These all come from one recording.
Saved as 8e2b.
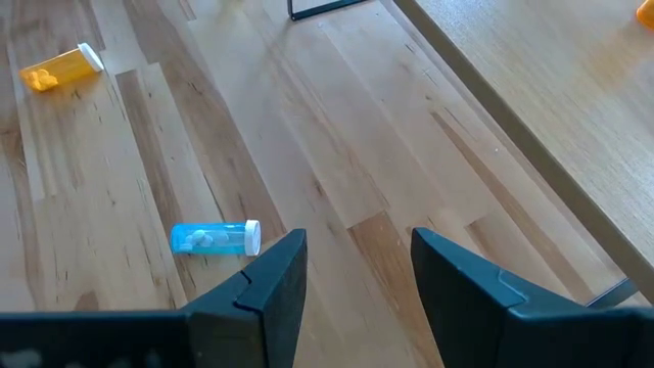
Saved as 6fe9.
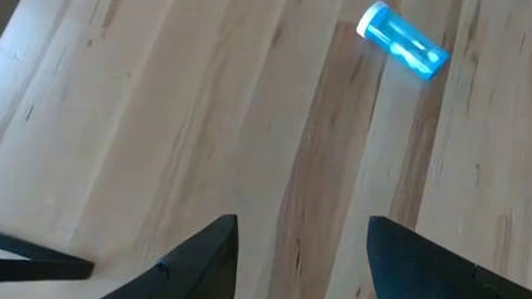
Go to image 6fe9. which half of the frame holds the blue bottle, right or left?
right

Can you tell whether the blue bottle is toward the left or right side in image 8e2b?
left

